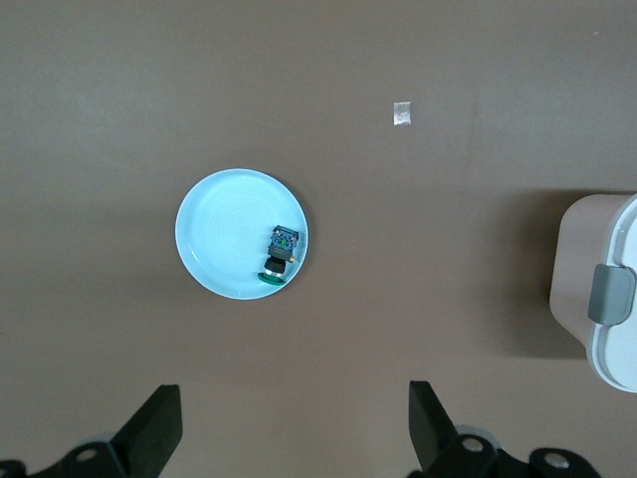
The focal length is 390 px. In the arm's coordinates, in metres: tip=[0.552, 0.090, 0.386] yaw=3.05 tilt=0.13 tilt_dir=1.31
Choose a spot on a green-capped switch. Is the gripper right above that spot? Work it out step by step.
Green-capped switch: pixel (280, 255)
Where the gripper would land: (320, 226)
Gap right in the picture ≈ -0.054 m
Gap up in the picture ≈ -0.034 m
Picture right, in the arm's axes = (cos(yaw), sin(yaw)) = (cos(3.05), sin(3.05)) = (-0.996, 0.091)
Picture up, in the arm's axes = (-sin(yaw), cos(yaw)) = (-0.091, -0.996)
Move = gap right * picture right + gap up * picture up = -0.054 * (-0.996, 0.091) + (-0.034) * (-0.091, -0.996) = (0.057, 0.029) m
Target = tip + move = (0.552, 0.090) + (0.057, 0.029) = (0.609, 0.119) m
Distance to move = sqrt(0.057^2 + 0.029^2) = 0.064 m
Lined up (within 0.02 m)? 0.064 >= 0.02, so no
